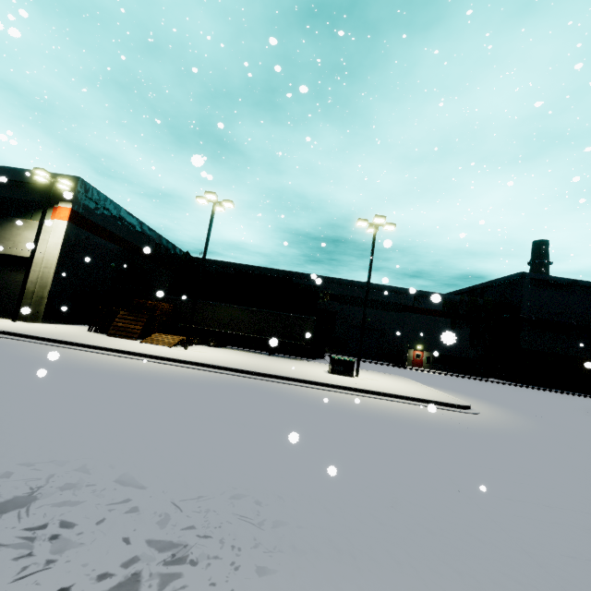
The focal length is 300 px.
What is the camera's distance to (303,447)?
19.7 ft

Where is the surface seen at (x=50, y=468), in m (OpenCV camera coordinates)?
(-3.22, 2.27, 3.88)

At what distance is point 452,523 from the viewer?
407cm

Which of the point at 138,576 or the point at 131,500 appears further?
the point at 131,500

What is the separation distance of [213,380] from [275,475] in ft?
23.9

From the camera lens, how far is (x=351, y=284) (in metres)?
42.6

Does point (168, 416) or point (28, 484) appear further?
point (168, 416)

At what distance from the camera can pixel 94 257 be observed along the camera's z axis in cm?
2486

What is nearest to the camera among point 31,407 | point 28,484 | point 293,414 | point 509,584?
point 509,584

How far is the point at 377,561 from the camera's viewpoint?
3109 mm

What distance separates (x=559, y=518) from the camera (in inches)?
185

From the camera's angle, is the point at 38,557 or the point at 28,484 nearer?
the point at 38,557

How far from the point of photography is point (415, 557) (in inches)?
129

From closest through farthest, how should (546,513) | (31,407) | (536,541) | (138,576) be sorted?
(138,576) → (536,541) → (546,513) → (31,407)

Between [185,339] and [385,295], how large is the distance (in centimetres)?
3050

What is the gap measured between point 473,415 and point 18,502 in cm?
1463

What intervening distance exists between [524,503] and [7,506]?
7.30 metres

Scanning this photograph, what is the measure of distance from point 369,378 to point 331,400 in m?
8.09

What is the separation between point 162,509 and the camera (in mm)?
3426

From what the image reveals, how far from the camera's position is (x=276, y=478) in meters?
4.54

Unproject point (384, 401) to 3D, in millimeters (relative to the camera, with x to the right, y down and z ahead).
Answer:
(3843, 4559, 12742)

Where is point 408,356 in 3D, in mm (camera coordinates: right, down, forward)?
(15815, 8585, 41312)

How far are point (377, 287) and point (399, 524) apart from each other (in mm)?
40207
